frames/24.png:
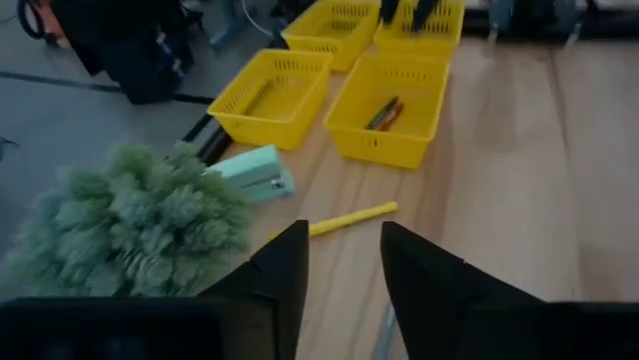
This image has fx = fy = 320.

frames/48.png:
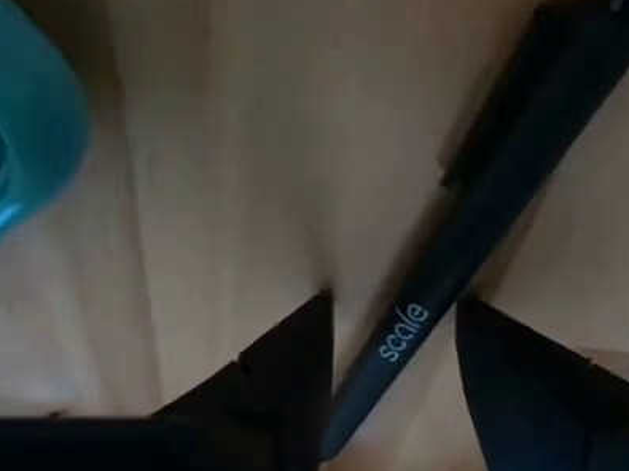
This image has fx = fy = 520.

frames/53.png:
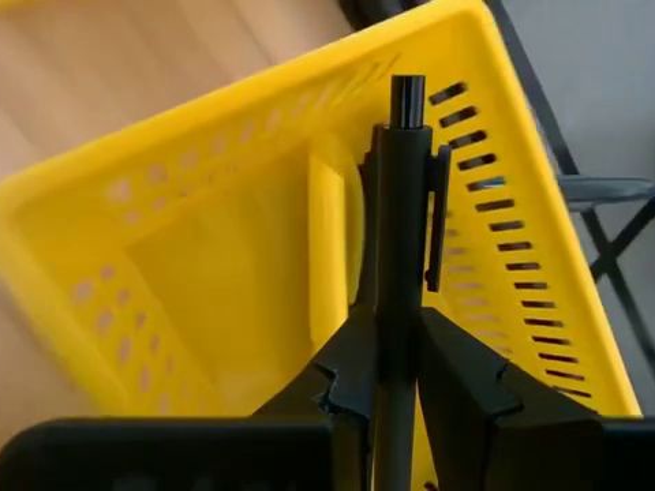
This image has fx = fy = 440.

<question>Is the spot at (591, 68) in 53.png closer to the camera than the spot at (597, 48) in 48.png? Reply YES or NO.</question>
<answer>NO.</answer>
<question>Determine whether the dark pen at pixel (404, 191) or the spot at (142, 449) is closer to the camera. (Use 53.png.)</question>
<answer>spot at (142, 449)</answer>
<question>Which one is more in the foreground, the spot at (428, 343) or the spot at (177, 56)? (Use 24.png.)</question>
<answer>spot at (428, 343)</answer>
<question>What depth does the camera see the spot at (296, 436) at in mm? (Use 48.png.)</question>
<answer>69</answer>
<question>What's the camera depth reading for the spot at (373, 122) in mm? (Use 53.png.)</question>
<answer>137</answer>
